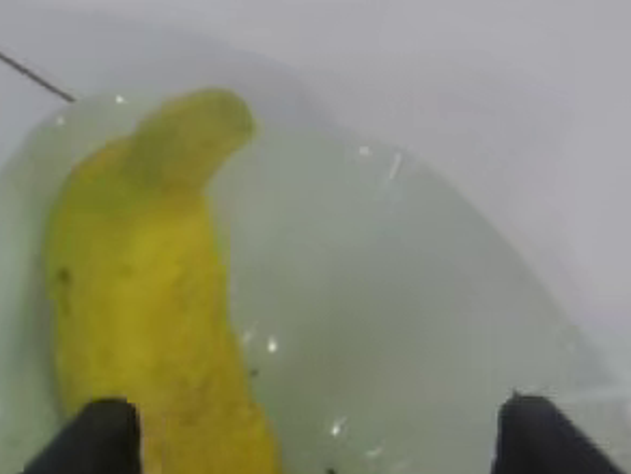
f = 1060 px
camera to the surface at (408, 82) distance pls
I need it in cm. 32.7 centimetres
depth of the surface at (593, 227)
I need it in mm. 359 millimetres
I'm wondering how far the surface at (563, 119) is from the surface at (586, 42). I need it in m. 0.035 metres
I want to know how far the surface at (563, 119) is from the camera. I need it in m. 0.361 metres
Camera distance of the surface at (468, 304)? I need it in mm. 282 millimetres
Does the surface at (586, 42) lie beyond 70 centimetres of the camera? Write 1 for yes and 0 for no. 0
